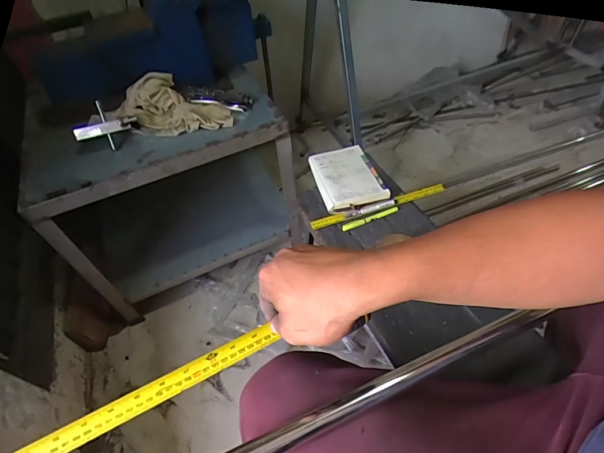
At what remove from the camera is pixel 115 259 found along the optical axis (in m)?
1.16

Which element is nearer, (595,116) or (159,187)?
(159,187)

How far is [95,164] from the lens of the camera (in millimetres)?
834

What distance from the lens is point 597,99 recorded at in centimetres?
132.9

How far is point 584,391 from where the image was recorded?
407 millimetres

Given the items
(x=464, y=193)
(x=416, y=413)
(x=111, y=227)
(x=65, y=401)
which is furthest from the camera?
(x=464, y=193)

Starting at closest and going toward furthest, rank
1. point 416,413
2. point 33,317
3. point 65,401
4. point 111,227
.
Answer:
1. point 416,413
2. point 65,401
3. point 33,317
4. point 111,227

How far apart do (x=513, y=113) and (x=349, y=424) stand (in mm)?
1480

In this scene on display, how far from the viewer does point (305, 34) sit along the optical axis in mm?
1307

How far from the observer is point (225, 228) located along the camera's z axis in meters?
1.25

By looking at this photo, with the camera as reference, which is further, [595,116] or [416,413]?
[595,116]

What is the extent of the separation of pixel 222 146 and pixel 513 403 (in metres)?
0.71

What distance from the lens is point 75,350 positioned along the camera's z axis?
1.02 meters

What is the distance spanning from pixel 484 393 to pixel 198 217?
1003 mm

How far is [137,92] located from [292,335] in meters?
0.77

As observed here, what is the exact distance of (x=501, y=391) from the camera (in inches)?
17.57

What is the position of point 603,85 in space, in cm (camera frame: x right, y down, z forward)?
(107.3, -50.2, 128.9)

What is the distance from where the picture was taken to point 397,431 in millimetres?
377

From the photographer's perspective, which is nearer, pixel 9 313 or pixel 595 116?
pixel 9 313

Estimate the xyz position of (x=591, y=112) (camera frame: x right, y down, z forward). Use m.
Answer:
(1.057, -0.416, 1.324)

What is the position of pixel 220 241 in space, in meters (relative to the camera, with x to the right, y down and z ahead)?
(-0.283, 0.053, 1.260)

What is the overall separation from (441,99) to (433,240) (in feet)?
4.37

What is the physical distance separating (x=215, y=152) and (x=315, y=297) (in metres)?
0.62
